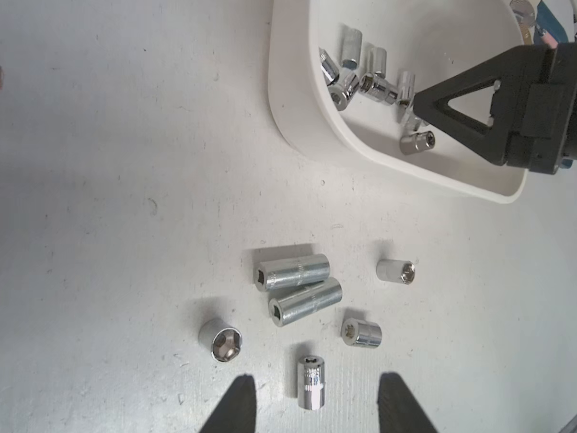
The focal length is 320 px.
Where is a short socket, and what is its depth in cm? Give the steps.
Position in the image: (394, 271)
Opposite edges: (376, 268), (414, 273)
Apparent size = √((414 - 376)² + (273 - 268)²) = 38 px
Actual size ≈ 2.9 cm
Depth = focal length × actual size / apparent size = 320 × 2.9 / 38 = 24.4 cm
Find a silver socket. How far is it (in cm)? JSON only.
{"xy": [282, 273], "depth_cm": 19.3}
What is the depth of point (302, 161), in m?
0.23
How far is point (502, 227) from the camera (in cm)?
40.4
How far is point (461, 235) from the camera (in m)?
0.35
